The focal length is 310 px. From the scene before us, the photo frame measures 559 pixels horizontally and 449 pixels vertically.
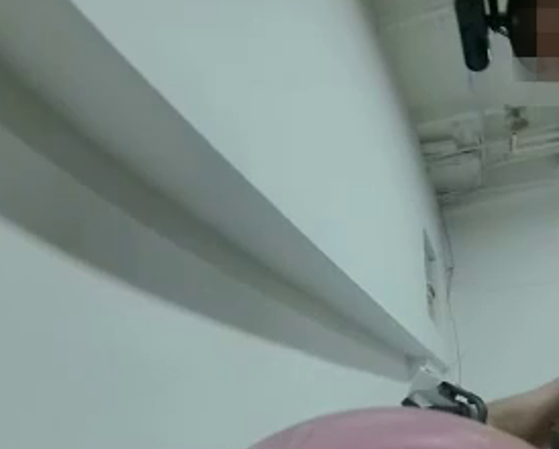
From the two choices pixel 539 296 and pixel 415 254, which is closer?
pixel 415 254

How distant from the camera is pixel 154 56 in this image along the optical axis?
1.181 feet

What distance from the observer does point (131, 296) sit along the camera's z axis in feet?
1.505

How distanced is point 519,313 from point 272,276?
2.136m

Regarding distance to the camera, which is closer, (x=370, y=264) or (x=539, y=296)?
(x=370, y=264)

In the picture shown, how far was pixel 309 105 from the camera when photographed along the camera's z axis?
68.8 centimetres

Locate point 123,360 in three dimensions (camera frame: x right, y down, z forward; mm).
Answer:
(-230, 178, 415)

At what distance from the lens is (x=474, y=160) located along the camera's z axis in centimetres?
219.9

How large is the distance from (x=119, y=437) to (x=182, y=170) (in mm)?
379

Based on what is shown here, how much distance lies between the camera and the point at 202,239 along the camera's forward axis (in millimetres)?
594

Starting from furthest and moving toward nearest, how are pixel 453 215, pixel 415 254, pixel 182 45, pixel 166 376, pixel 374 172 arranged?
1. pixel 453 215
2. pixel 415 254
3. pixel 374 172
4. pixel 166 376
5. pixel 182 45

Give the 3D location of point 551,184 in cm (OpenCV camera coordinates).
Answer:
(244.5, -49.3, 213.5)

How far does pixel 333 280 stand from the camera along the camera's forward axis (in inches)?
28.26

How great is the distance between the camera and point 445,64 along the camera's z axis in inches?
65.92

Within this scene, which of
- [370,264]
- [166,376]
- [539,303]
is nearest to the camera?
[166,376]

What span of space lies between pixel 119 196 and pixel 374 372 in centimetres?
106.2

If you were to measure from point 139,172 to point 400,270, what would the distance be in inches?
36.79

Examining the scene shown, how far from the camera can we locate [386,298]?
88.2 centimetres

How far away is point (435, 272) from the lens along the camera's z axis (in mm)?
1909

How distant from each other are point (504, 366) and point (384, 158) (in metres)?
1.779

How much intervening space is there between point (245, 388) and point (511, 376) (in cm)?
206.6

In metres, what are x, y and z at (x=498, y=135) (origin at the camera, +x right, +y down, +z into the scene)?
(1.596, -0.759, 1.942)

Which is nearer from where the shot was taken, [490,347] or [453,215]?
[490,347]
